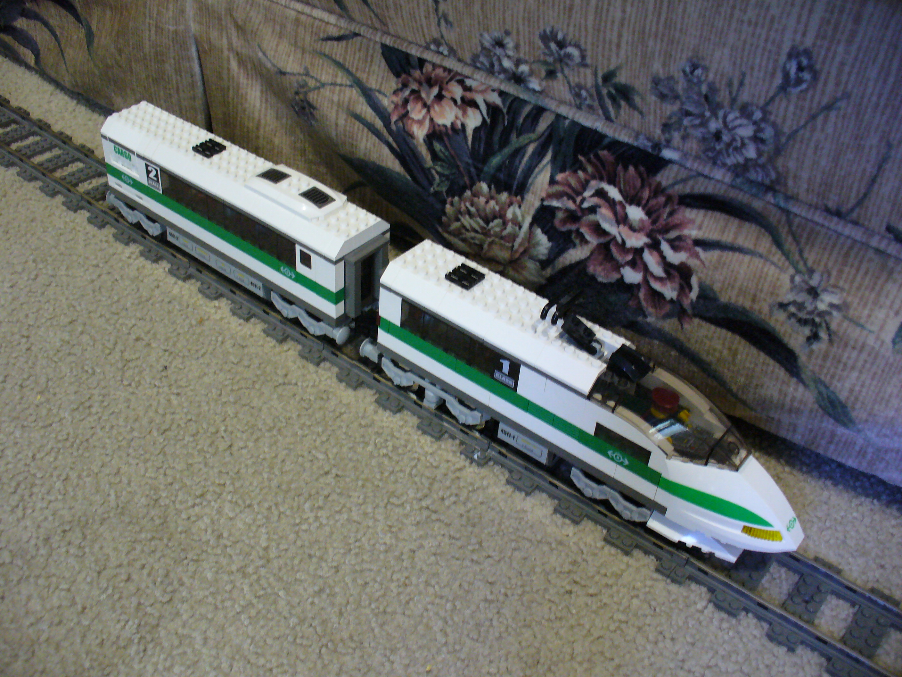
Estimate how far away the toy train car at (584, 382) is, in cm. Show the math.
Edge pixels: (378, 285), (802, 531)
Physical size ≈ 25.9 cm
Apparent size = √((802 - 378)² + (531 - 285)²) = 490 px
Focal length ≈ 960 px
Depth = focal length · physical size / apparent size = 960 · 25.9 / 490 = 50.7 cm
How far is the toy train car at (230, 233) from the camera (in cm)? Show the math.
Edge pixels: (102, 127), (378, 295)
Physical size ≈ 21.4 cm
Apparent size = √((378 - 102)² + (295 - 127)²) = 323 px
Depth = focal length · physical size / apparent size = 960 · 21.4 / 323 = 63.6 cm
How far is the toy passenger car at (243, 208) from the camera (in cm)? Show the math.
Edge pixels: (102, 125), (379, 296)
Physical size ≈ 21.5 cm
Apparent size = √((379 - 102)² + (296 - 125)²) = 326 px
Depth = focal length · physical size / apparent size = 960 · 21.5 / 326 = 63.3 cm
